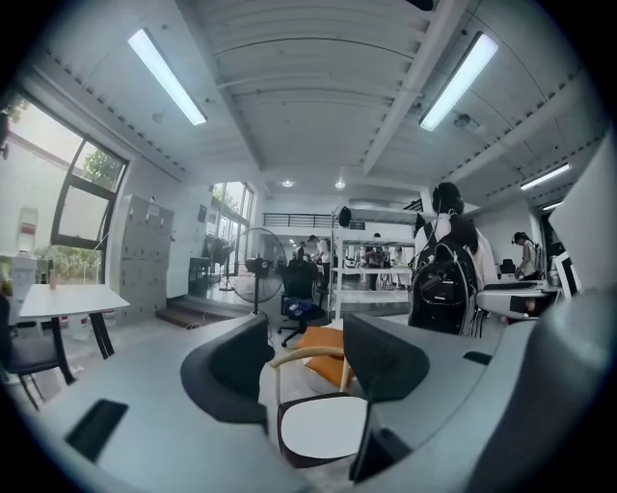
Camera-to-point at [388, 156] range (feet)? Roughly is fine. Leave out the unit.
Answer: 7
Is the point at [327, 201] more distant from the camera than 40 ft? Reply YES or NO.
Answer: NO
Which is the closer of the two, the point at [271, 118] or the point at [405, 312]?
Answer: point at [271, 118]
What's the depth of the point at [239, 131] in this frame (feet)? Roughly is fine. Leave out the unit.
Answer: 5
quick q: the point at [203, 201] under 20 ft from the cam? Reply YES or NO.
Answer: YES
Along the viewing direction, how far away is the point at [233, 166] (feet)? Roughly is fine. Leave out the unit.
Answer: 9
